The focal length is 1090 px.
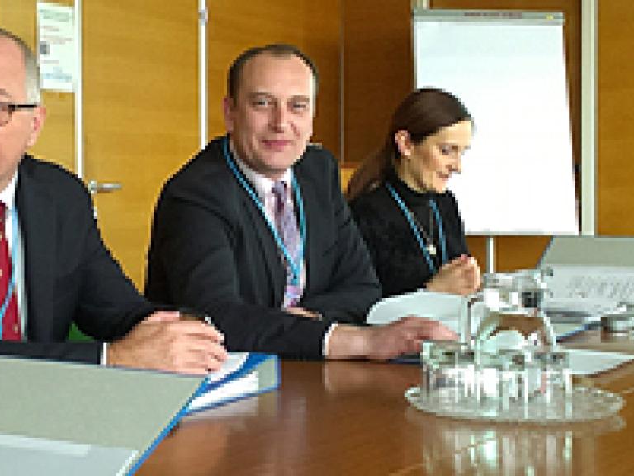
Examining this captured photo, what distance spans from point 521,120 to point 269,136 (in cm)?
375

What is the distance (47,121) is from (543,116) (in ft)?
9.45

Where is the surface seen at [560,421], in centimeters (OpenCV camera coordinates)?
(35, 27, 160)

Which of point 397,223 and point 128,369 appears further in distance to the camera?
point 397,223

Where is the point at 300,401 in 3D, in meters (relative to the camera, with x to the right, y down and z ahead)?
(-0.03, 0.27, 1.81)

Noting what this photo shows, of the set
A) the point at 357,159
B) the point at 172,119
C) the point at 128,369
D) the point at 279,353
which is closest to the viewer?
the point at 128,369

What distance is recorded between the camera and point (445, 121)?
417cm

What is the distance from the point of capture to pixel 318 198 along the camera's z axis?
10.3 ft

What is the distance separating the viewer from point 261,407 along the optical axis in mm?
1743

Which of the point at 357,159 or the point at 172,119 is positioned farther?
the point at 357,159

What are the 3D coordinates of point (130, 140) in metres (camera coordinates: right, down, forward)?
(-1.01, -0.53, 5.91)

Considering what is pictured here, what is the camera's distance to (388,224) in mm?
3914

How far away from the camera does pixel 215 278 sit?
2.65 meters

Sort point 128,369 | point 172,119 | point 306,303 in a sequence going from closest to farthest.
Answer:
point 128,369, point 306,303, point 172,119

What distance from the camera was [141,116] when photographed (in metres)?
5.95

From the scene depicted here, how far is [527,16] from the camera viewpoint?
646 centimetres

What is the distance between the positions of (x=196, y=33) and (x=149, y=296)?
3.65m

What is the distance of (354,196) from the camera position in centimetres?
415

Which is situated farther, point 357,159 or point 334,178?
point 357,159

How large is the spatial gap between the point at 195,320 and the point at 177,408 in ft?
2.52

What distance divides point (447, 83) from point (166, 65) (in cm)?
164

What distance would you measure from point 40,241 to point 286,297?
75 centimetres

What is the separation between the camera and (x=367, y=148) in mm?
7342
